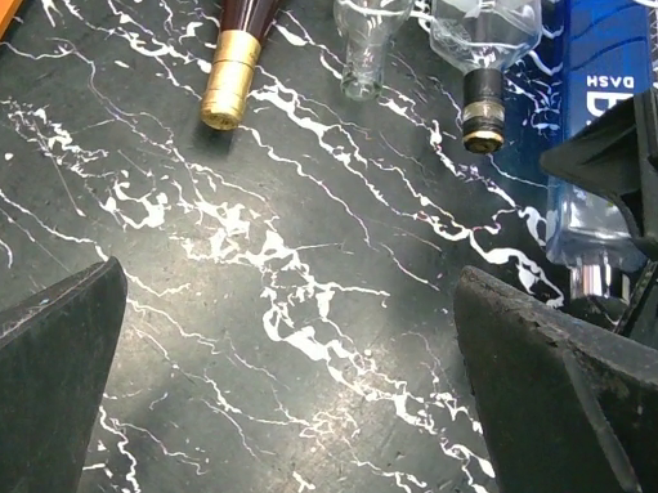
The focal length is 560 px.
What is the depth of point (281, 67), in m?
0.43
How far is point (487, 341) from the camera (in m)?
0.12
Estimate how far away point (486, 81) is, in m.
0.40
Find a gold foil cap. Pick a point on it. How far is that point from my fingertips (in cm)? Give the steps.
Where the fingertips would meet: pixel (284, 277), depth ~ 14.9 cm
Gold foil cap: pixel (237, 45), depth ~ 37.2 cm
Ahead = object depth - fingertip depth = 37.2 - 14.9 = 22.3 cm
Right of the fingertips ~ -3.5 cm
Down from the fingertips ~ -12.8 cm
Distance = sqrt(ahead**2 + right**2 + down**2) = sqrt(22.3**2 + (-3.5)**2 + (-12.8)**2) = 25.9 cm
